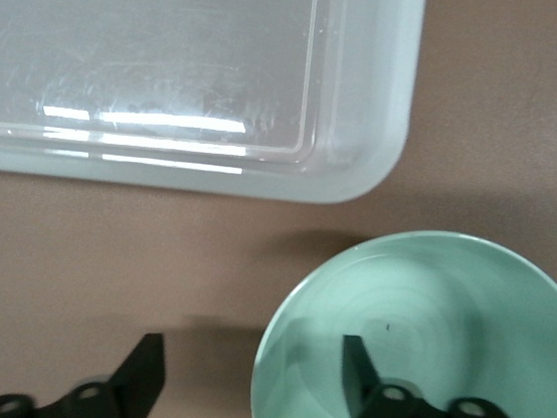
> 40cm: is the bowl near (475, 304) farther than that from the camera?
no
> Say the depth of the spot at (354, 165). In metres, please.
The spot at (354, 165) sits about 0.085m away.
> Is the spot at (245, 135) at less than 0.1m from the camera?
no
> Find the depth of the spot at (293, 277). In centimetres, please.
Depth: 17.5cm.
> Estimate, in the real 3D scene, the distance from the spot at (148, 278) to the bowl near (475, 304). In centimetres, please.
Best guess: 14.6cm.
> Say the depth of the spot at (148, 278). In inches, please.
Looks like 7.0in.
